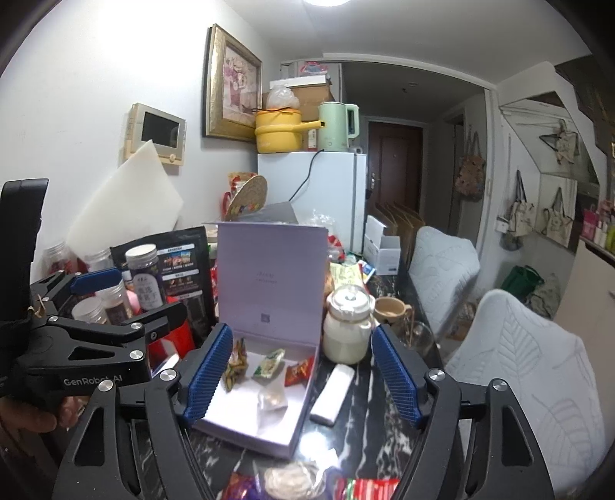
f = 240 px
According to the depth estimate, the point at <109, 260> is 33.6cm from the camera.
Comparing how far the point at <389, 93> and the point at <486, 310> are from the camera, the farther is the point at <389, 93>.
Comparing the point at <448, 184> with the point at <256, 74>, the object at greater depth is the point at <448, 184>.
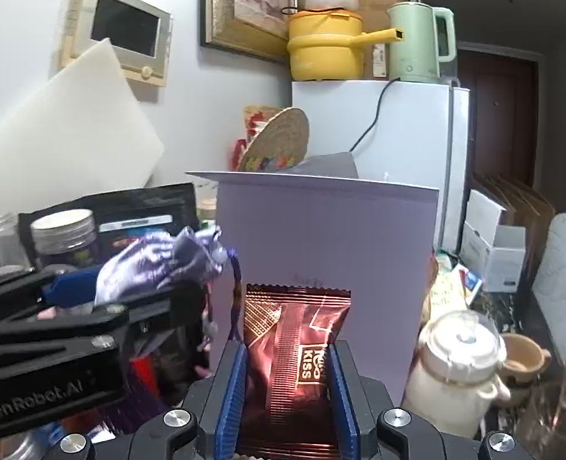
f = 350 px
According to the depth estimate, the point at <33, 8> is 33.2cm from the camera.
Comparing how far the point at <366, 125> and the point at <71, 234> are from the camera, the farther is the point at <366, 125>.
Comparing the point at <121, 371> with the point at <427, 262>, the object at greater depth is the point at <427, 262>.
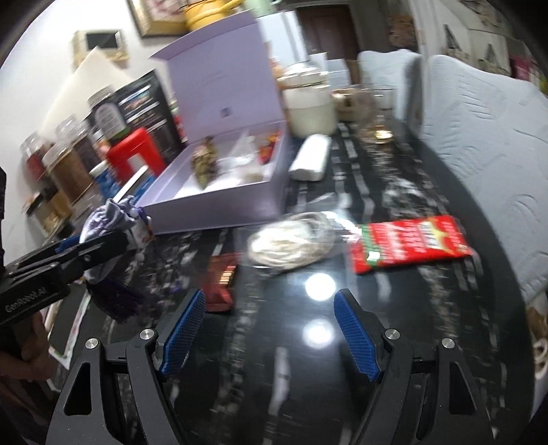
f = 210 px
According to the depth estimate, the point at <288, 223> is 22.6cm from the camera.
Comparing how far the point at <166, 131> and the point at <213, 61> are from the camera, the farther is the point at <166, 131>.
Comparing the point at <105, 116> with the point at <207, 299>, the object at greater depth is the point at <105, 116>.
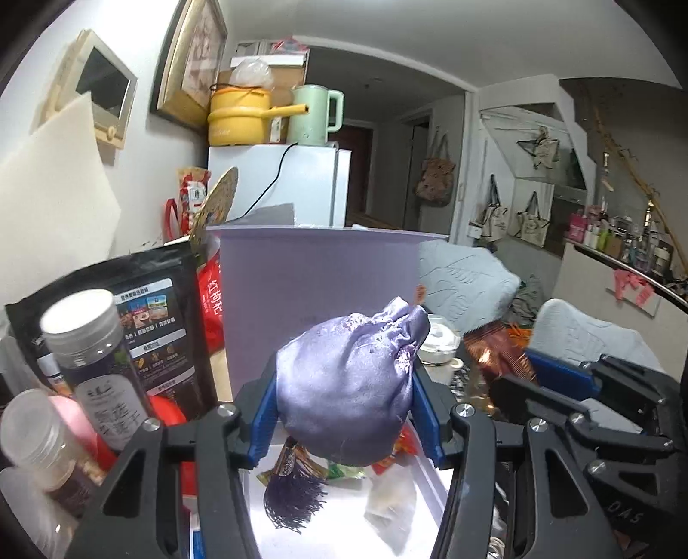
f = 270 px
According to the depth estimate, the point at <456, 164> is 182.6cm from the camera.
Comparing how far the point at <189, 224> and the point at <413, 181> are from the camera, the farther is the point at <413, 181>.
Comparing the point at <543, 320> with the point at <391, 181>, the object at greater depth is the point at <391, 181>.
